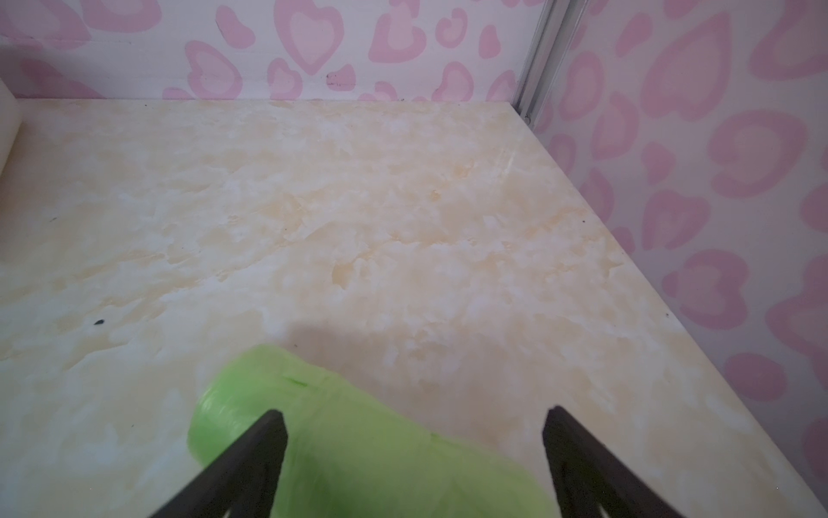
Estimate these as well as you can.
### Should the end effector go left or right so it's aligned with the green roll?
Left, as far as I can tell.

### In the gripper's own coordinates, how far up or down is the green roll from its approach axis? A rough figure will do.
Shift 23 millimeters down to line up.

